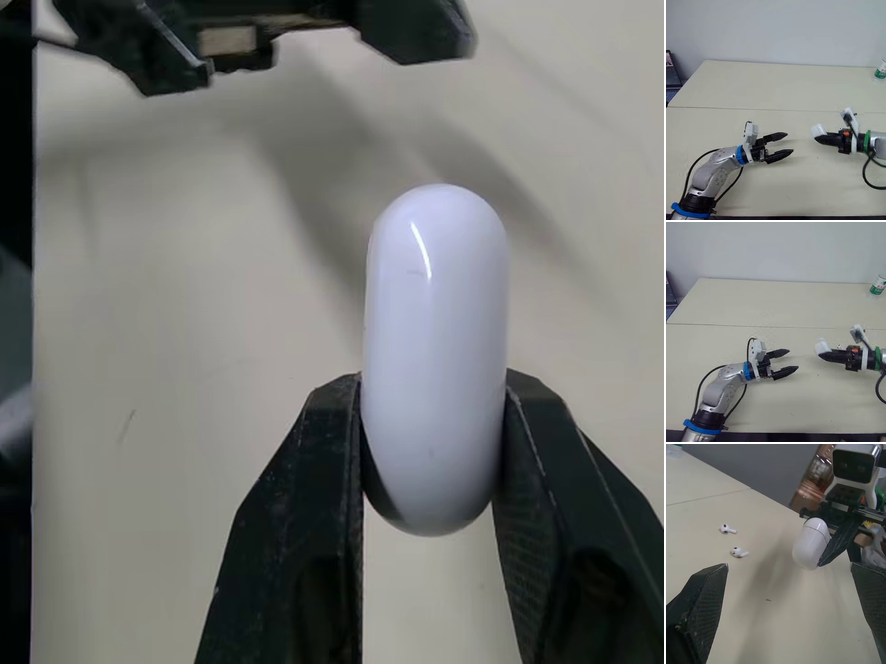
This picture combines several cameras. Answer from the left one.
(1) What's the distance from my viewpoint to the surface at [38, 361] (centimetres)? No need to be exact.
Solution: 26 centimetres
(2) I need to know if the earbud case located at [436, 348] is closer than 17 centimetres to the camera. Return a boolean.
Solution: true
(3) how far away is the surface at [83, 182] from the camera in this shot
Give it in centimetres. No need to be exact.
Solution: 32 centimetres
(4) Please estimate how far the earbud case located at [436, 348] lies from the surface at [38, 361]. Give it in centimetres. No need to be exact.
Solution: 24 centimetres
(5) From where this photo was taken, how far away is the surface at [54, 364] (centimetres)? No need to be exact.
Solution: 25 centimetres
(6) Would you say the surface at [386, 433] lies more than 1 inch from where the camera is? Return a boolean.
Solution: true
